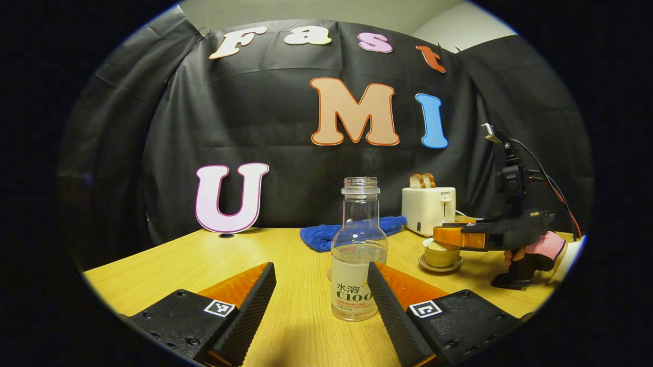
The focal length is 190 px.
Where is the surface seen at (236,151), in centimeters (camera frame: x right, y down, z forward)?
(-32.8, -13.2, 59.5)

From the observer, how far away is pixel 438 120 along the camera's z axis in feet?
2.13

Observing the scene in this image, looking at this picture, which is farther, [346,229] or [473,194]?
[473,194]

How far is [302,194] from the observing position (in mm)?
616

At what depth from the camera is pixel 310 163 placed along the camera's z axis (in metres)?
0.61

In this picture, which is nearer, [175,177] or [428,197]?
[428,197]

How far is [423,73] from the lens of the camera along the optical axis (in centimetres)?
63.7

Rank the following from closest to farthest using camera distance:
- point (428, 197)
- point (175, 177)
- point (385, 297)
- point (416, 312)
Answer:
point (416, 312) → point (385, 297) → point (428, 197) → point (175, 177)

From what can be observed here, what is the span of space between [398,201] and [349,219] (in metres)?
0.54

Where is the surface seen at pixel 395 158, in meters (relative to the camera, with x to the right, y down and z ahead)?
(0.256, -0.107, 0.637)

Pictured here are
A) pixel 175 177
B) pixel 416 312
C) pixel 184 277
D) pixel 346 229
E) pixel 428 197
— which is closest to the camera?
pixel 416 312

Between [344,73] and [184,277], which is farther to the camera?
[344,73]

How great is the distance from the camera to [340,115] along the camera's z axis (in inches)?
24.08

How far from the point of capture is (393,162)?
63.7 cm

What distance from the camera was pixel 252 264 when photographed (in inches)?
11.98

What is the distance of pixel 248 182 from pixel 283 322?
1.724 feet

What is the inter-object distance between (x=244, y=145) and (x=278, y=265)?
0.48 meters

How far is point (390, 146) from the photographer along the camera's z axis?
2.081 ft

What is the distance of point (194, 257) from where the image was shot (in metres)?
0.29

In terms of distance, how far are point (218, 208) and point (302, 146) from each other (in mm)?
381

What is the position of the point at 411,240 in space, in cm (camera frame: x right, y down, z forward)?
(22.6, 17.1, 42.5)

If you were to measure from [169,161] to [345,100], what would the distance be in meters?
0.79

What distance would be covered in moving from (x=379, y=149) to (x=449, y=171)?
0.34 meters
